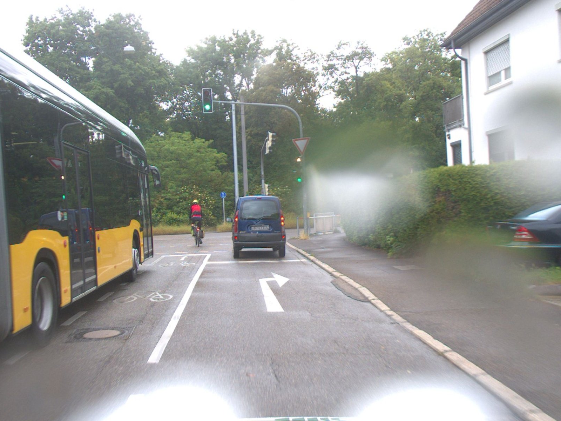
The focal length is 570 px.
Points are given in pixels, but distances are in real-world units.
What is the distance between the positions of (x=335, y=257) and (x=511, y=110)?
321 inches

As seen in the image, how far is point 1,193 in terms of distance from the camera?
5.26 metres

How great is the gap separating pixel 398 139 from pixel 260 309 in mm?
49341

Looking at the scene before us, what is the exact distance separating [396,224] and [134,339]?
9.64 meters

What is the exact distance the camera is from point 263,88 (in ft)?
170

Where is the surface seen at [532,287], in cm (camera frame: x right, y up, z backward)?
(389, -114, -870)

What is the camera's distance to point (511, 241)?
1018 cm

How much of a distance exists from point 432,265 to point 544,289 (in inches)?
157

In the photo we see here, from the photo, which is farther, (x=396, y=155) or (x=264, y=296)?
(x=396, y=155)

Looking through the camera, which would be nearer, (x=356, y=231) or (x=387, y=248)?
(x=387, y=248)

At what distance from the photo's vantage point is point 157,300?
9452mm

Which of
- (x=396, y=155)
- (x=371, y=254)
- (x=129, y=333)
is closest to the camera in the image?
(x=129, y=333)

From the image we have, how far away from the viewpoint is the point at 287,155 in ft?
169

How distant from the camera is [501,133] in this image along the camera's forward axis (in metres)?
19.4

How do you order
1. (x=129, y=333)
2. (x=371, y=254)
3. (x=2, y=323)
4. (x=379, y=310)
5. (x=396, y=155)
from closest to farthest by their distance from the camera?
(x=2, y=323), (x=129, y=333), (x=379, y=310), (x=371, y=254), (x=396, y=155)

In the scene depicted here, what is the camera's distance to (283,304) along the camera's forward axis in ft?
29.1

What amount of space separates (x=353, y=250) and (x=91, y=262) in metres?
10.6

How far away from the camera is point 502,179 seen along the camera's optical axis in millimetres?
12236

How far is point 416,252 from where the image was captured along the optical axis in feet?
47.4

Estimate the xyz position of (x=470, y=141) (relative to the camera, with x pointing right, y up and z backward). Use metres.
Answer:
(7.27, 2.52, -21.50)

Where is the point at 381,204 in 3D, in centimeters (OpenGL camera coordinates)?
(283, 16, -1584)

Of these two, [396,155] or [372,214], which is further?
[396,155]

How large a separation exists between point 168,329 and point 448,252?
23.9ft
